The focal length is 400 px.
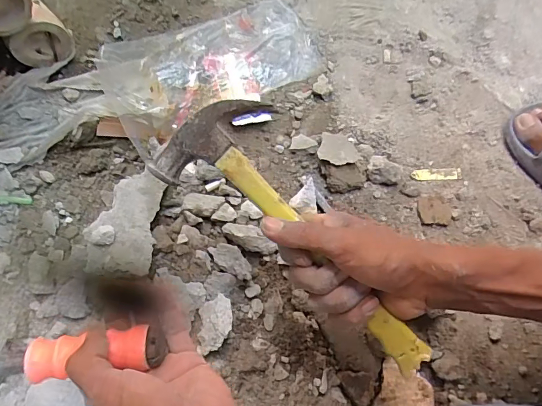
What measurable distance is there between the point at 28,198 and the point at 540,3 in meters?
0.762

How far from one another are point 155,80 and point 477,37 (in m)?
0.456

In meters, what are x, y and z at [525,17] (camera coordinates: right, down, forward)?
(0.380, -0.276, 0.589)

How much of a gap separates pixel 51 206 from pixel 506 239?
540 millimetres

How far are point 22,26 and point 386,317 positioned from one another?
509mm

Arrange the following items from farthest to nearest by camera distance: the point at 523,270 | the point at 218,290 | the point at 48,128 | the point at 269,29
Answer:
the point at 269,29 > the point at 48,128 > the point at 218,290 > the point at 523,270

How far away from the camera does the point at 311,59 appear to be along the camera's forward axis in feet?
1.815

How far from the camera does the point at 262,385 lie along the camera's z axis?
15.34 inches

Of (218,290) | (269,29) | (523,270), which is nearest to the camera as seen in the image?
(523,270)

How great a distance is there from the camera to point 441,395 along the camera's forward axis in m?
0.414

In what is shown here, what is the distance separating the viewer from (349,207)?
0.480 m

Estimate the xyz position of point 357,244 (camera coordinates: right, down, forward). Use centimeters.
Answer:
(6.3, 3.0, 28.8)

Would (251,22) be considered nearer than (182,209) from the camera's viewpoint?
No

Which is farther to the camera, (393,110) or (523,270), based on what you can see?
(393,110)

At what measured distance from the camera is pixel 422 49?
0.558 meters

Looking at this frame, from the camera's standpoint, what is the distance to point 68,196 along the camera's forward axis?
1.514 ft

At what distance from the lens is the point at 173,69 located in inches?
19.76

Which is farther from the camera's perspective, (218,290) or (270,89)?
(270,89)

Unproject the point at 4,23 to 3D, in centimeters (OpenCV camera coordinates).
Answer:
(-30.4, -20.5, 45.1)

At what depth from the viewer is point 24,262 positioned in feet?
1.421

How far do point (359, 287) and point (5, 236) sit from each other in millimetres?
385

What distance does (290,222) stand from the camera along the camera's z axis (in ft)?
1.013

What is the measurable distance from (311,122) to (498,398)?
1.256 ft
